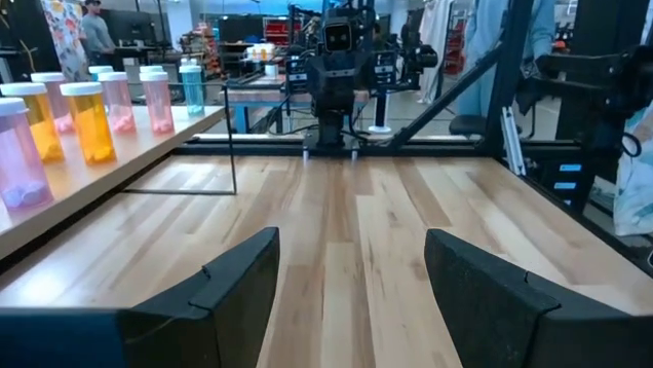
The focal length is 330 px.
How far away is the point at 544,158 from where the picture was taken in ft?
2.385

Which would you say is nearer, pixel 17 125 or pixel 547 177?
pixel 17 125

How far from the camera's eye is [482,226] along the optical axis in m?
0.463

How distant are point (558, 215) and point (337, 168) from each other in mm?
383

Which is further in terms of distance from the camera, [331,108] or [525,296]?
[331,108]

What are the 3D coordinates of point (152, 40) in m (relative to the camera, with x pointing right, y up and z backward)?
(-2.441, 2.010, -4.654)

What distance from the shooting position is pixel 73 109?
25.5 centimetres

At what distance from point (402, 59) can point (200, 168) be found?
44.0 centimetres

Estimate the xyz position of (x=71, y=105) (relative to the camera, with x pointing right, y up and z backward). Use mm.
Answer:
(-195, 60, -253)

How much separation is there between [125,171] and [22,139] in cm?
7.7

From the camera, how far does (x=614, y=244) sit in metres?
0.416

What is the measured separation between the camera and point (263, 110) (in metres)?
2.057

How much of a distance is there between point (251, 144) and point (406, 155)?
0.362 meters

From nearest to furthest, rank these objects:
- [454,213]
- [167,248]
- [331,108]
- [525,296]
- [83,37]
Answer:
[525,296] < [167,248] < [454,213] < [331,108] < [83,37]

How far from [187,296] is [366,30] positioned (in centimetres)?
56.1

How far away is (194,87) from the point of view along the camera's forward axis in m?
0.447

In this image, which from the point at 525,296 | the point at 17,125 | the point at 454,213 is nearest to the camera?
the point at 525,296

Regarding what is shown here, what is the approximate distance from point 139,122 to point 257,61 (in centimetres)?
168.7

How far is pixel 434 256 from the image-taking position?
98 mm

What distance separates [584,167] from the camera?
2.380 feet

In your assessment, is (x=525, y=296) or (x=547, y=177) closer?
(x=525, y=296)

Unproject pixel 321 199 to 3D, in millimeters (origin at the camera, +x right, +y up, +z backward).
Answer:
(-8, -26, -546)

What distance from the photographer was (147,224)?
47.4cm
